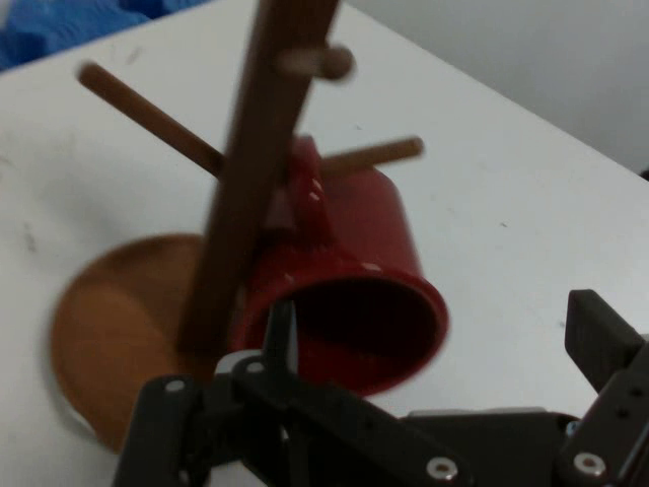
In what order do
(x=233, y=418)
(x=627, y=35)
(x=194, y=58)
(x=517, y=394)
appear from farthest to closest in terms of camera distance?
(x=627, y=35) > (x=194, y=58) > (x=517, y=394) > (x=233, y=418)

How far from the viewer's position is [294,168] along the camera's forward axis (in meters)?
0.247

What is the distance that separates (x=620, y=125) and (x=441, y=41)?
1.089ft

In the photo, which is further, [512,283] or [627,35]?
[627,35]

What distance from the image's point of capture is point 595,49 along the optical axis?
0.977 m

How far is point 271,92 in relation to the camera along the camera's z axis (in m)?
0.214

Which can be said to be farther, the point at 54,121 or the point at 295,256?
the point at 54,121

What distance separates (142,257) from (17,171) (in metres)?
0.115

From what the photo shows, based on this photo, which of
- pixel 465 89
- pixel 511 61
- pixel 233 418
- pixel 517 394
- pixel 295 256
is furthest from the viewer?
pixel 511 61

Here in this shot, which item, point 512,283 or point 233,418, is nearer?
point 233,418

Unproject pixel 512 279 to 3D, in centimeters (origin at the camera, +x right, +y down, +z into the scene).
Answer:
(14.3, 2.8, 47.0)

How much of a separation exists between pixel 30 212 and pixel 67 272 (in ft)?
0.175

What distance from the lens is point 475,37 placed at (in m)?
1.057

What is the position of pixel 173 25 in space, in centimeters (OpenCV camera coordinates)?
(-14.0, -20.2, 57.4)

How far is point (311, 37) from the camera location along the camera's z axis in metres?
0.199

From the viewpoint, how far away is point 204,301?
0.971 ft

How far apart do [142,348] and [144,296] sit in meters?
0.033

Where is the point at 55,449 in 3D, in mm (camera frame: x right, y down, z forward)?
(-126, 97, 289)

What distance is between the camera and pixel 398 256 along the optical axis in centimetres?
26.5

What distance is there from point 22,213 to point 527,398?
1.106 feet

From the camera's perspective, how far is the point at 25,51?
56.5 centimetres

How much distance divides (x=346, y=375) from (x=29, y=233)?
208 mm

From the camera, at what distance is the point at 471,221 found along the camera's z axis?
0.504 m
